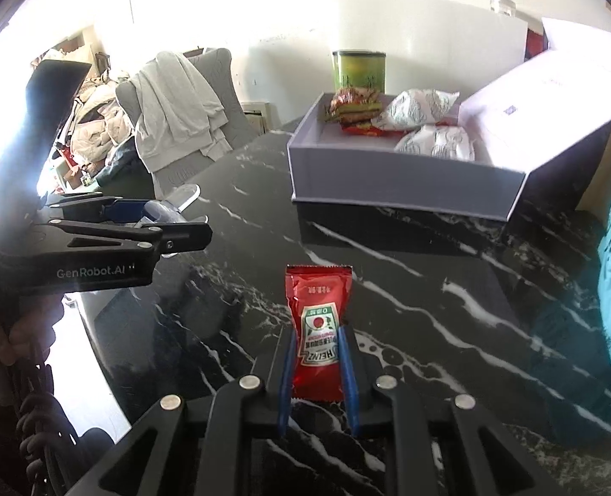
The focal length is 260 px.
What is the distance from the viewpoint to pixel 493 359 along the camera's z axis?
0.123 m

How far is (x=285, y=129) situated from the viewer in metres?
0.399

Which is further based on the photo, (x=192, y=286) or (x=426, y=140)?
(x=426, y=140)

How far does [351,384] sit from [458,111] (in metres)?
0.419

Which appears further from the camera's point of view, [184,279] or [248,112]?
[248,112]

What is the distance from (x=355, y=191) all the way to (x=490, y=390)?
0.191 meters

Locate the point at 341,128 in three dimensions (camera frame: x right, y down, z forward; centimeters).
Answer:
(5.3, -18.0, 36.2)

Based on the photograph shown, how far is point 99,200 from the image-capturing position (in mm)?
148

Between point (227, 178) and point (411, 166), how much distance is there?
0.691ft

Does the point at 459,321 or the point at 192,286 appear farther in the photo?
the point at 192,286

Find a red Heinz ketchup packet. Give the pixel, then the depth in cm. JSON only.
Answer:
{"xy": [318, 321], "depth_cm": 12.1}

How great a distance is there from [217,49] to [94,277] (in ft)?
3.323

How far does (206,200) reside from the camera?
27.3 centimetres

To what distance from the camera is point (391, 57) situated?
1.114 feet

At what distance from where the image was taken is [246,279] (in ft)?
0.624

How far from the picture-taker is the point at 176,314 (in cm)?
17.5

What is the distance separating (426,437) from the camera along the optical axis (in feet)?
0.151

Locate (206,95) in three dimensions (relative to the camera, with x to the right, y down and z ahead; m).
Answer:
(-0.346, -0.531, 0.752)
